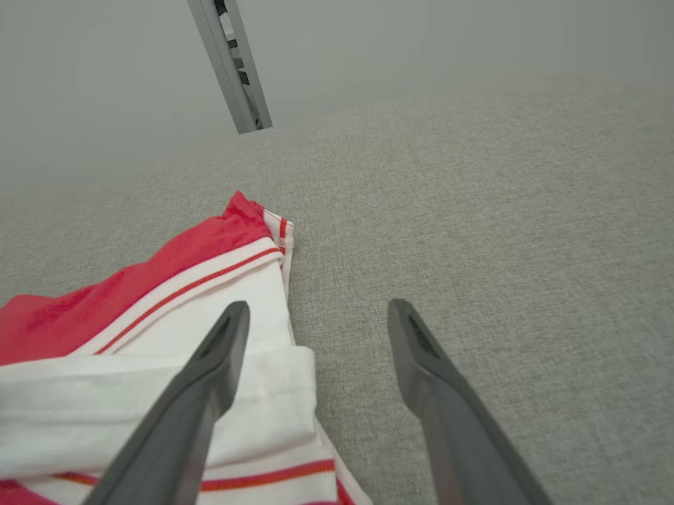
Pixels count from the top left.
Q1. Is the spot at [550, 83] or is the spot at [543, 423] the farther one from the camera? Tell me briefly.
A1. The spot at [550, 83] is the farther one.

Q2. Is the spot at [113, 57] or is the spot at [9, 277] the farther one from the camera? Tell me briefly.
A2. The spot at [113, 57] is the farther one.

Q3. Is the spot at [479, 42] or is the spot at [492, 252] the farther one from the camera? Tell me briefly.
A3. The spot at [479, 42] is the farther one.

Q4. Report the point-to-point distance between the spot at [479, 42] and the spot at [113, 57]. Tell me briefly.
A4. ~58.6 cm

